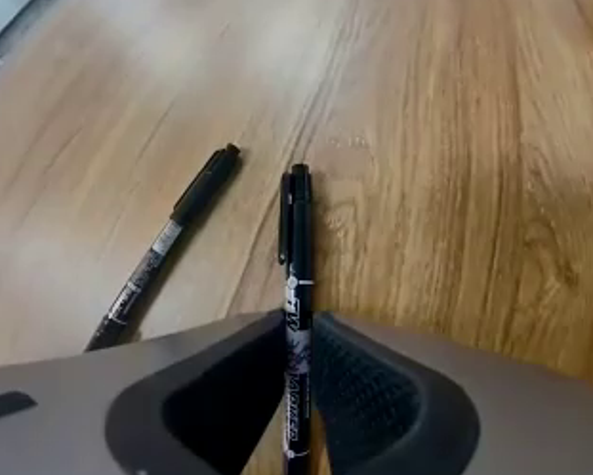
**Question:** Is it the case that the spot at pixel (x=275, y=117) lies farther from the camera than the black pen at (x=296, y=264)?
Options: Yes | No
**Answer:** Yes

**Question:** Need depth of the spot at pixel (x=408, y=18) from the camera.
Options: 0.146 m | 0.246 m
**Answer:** 0.146 m

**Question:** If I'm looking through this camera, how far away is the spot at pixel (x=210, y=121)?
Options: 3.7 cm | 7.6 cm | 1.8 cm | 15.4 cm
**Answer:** 15.4 cm

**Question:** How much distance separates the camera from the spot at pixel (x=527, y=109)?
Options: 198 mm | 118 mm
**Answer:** 118 mm

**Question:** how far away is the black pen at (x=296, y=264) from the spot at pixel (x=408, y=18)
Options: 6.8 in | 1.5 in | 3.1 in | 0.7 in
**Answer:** 6.8 in

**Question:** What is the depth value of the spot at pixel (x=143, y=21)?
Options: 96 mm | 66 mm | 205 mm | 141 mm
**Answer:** 205 mm

